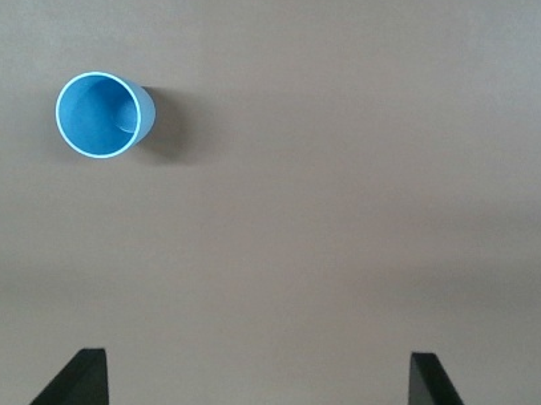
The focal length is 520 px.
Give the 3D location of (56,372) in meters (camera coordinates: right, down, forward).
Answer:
(-0.255, 0.203, 0.638)

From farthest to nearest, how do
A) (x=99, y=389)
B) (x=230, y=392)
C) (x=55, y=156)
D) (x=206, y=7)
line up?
(x=230, y=392) → (x=55, y=156) → (x=206, y=7) → (x=99, y=389)

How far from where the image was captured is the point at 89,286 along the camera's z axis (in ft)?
2.014

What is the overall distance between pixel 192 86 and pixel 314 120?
13.9cm

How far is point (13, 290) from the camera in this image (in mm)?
618

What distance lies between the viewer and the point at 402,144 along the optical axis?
565 mm

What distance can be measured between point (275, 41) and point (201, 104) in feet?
0.348

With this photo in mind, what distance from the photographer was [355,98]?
55.7 centimetres

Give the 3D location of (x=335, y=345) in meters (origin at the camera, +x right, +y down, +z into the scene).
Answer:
(0.078, 0.170, 0.616)

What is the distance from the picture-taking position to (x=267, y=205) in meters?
0.586

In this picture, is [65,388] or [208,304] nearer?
[65,388]

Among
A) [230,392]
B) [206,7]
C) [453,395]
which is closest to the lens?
[453,395]

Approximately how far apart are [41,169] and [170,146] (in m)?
0.148

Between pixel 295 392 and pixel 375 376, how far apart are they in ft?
0.321

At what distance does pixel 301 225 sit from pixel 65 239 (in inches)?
10.64

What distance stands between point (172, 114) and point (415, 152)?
273mm

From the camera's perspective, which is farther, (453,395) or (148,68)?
(148,68)

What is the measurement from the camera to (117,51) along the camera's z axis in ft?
1.831

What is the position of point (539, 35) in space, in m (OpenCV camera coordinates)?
(0.293, -0.183, 0.535)

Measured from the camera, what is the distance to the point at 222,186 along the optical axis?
58.4 cm

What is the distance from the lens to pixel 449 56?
0.544m

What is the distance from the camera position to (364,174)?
57.4 cm

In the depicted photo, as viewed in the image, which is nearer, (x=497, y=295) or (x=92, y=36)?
(x=92, y=36)
